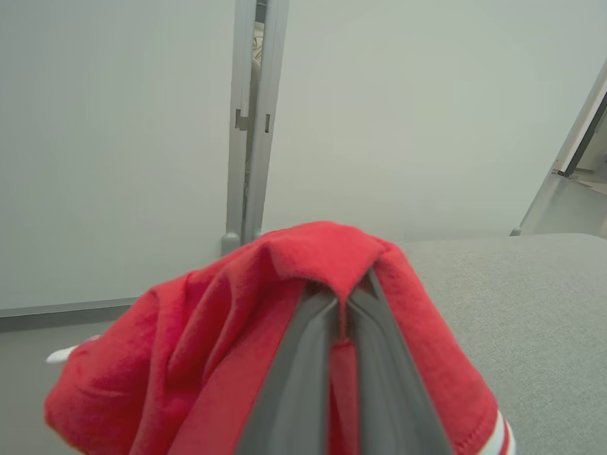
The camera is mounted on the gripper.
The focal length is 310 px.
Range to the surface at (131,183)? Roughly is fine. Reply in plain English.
In this image, the depth of the surface at (131,183) is roughly 61 cm.
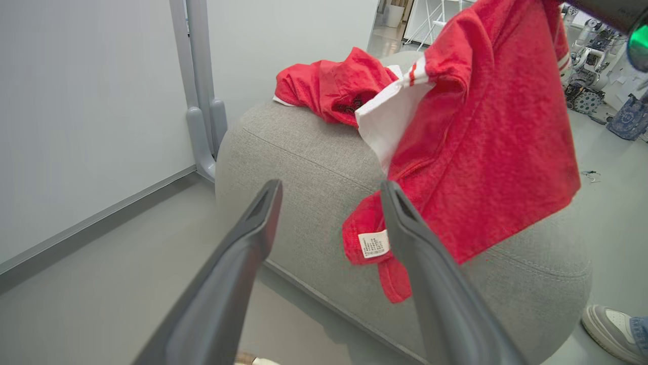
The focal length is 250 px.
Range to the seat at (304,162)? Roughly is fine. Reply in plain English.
In this image, the depth of the seat at (304,162) is roughly 34 cm.
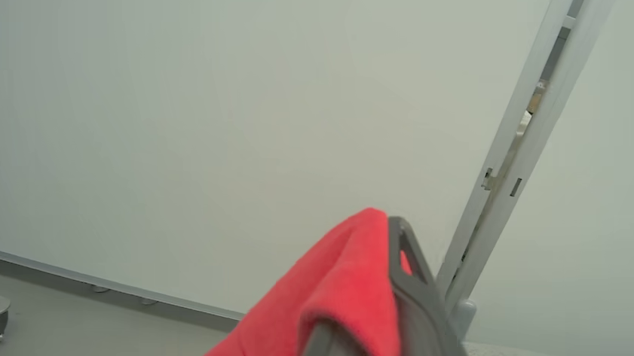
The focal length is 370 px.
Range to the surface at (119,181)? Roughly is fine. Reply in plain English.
In this image, the depth of the surface at (119,181) is roughly 70 cm.
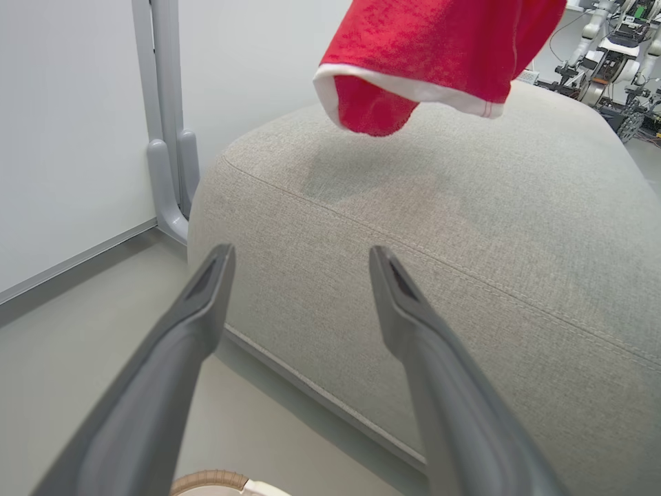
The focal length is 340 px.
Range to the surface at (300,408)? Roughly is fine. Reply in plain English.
In this image, the depth of the surface at (300,408) is roughly 50 cm.
